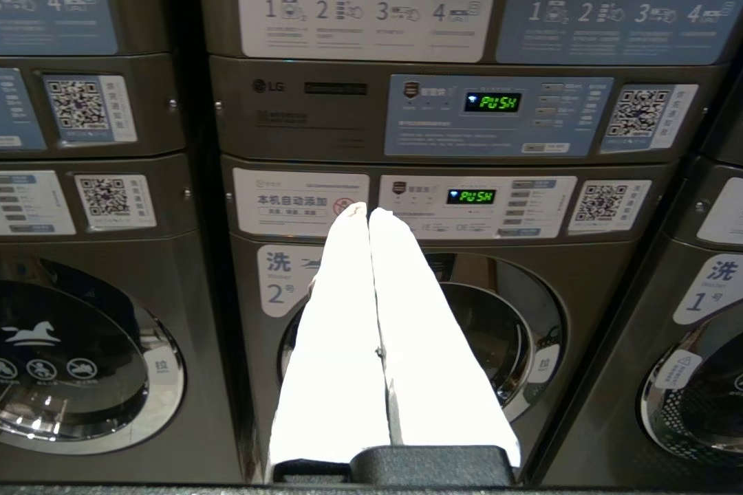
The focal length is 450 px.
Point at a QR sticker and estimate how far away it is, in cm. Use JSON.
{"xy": [76, 97], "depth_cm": 57.0}
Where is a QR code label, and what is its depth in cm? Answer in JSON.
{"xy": [116, 198], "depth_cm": 65.4}
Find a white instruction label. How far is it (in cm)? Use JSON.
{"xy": [334, 29], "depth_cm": 52.1}
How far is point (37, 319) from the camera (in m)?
0.801
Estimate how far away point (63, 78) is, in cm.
55.5
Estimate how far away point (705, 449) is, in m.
0.966
